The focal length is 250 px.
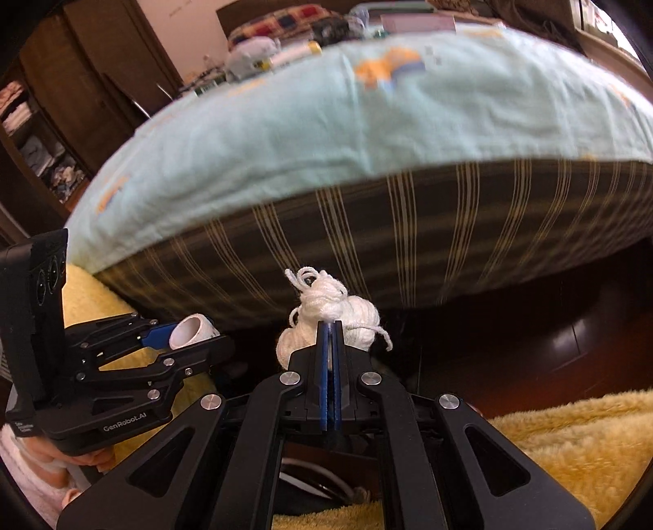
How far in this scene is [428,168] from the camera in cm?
11.2

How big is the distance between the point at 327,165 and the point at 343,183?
13 millimetres

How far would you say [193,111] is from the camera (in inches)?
9.45

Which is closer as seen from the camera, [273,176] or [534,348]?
[273,176]

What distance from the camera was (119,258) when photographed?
0.182 metres

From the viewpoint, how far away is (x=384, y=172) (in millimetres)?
118

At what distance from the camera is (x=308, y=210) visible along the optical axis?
13.9cm

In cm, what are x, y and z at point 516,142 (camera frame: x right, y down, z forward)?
(10.4, -6.9, 9.5)

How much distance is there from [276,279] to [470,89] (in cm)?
18.4

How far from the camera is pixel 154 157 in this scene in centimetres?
17.5

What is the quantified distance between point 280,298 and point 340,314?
10.1cm

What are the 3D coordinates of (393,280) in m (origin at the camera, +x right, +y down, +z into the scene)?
(0.052, 0.009, 0.186)

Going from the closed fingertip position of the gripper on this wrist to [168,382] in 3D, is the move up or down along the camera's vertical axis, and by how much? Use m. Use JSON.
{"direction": "down", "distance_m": 0.023}

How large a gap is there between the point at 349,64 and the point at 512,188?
132 mm

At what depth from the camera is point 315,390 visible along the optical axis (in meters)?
0.073

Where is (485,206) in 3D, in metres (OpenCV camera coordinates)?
(0.095, -0.037, 0.124)

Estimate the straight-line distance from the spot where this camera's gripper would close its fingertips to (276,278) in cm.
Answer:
7.3

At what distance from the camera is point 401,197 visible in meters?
0.127

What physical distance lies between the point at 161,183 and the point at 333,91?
0.441ft

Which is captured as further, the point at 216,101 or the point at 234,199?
the point at 216,101

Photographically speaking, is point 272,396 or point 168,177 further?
point 168,177

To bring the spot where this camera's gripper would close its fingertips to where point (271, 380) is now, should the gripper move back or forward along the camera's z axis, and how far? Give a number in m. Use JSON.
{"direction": "back", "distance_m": 0.053}

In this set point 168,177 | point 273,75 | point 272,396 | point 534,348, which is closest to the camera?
point 272,396

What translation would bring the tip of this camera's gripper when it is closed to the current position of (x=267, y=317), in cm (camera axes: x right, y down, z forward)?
(-6.0, 1.4, 12.1)

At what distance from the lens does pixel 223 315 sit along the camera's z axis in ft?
0.824

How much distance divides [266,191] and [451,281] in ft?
0.534

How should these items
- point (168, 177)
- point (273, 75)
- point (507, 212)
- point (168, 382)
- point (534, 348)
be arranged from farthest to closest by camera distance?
point (534, 348) > point (273, 75) > point (168, 177) > point (507, 212) > point (168, 382)
